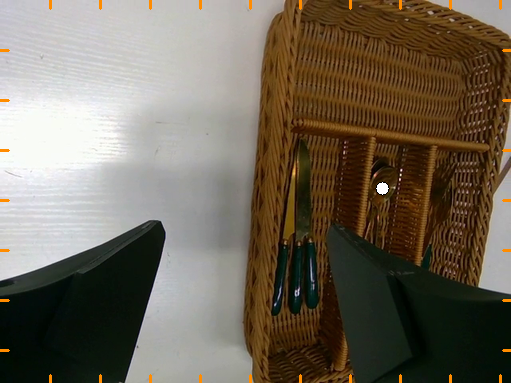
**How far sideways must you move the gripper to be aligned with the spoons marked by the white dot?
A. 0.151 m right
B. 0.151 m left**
A.

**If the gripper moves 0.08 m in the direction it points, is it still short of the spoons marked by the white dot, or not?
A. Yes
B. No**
A.

